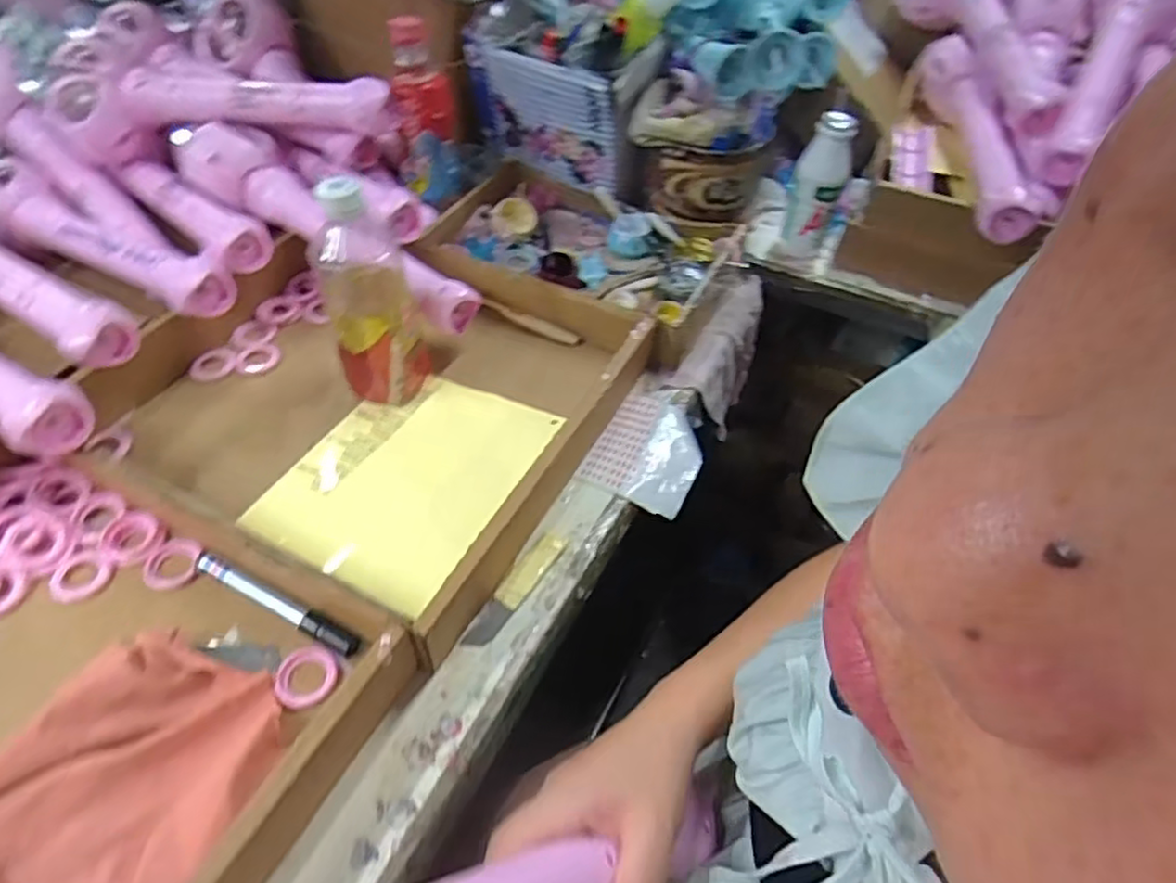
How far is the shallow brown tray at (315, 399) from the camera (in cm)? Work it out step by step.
Opposite edges: (78, 380), (481, 610)
Physical size ≈ 39.2 cm
Apparent size = √((481 - 78)² + (610 - 380)²) = 464 px
Focal length ≈ 690 px
Depth = focal length × physical size / apparent size = 690 × 39.2 / 464 = 58.3 cm
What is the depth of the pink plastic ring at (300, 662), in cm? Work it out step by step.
Opposite edges: (273, 677), (339, 677)
Physical size ≈ 4.2 cm
Apparent size = 339 - 273 = 66 px
Depth = focal length × physical size / apparent size = 690 × 4.2 / 66 = 43.9 cm
